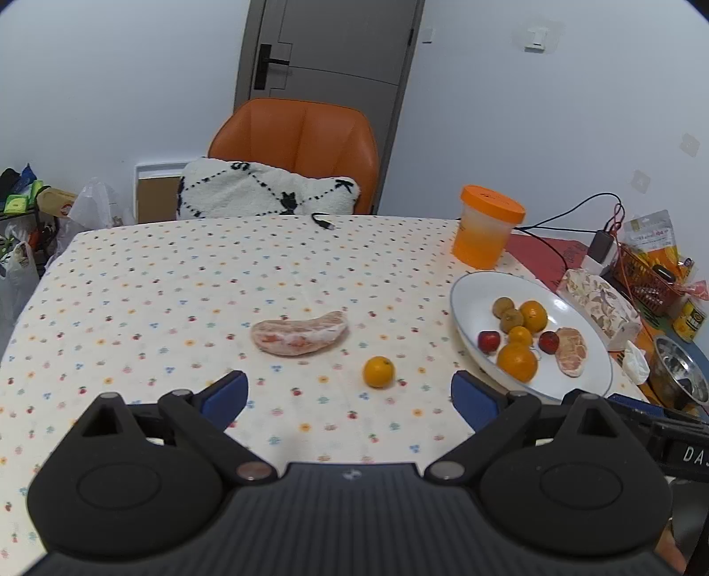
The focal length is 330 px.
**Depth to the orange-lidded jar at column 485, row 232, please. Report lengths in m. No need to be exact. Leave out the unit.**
0.44

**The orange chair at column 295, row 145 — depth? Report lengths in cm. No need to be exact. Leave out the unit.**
86

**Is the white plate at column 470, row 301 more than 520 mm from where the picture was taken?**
nope

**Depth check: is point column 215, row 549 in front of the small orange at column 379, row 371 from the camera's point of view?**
yep

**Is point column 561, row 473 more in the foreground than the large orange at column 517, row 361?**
yep

